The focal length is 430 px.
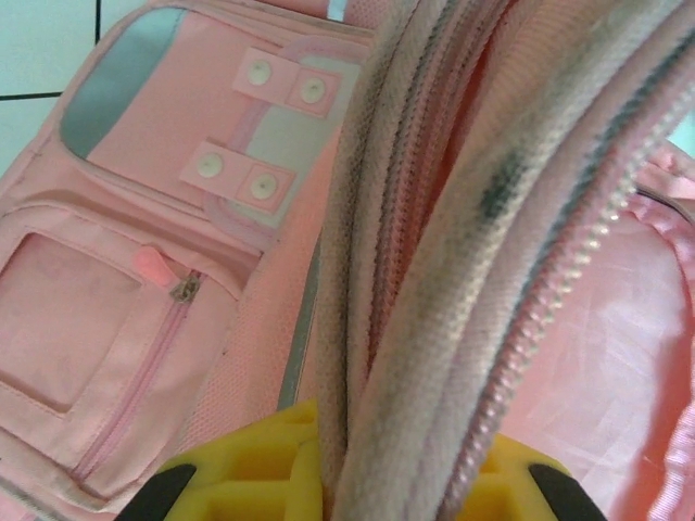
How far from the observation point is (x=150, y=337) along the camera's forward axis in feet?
0.616

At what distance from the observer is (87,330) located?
0.193 meters

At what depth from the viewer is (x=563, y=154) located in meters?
0.054

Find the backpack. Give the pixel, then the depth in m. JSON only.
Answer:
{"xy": [163, 271], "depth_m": 0.198}

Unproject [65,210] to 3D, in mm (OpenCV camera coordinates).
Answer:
(-138, -26, 209)

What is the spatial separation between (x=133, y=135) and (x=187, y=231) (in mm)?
65

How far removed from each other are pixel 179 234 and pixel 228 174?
3.8 centimetres

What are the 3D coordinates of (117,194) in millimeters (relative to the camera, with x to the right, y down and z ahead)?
(-114, -34, 213)

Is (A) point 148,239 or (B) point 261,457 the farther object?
(A) point 148,239

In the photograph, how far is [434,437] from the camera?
5.3 cm

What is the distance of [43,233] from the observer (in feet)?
0.675

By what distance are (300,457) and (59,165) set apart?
22.1 centimetres

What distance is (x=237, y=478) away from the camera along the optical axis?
0.223ft

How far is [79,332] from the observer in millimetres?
193

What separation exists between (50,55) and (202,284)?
0.812 ft

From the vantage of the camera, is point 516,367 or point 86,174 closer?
point 516,367

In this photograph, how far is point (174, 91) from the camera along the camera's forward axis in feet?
0.762

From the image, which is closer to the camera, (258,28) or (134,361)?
(134,361)
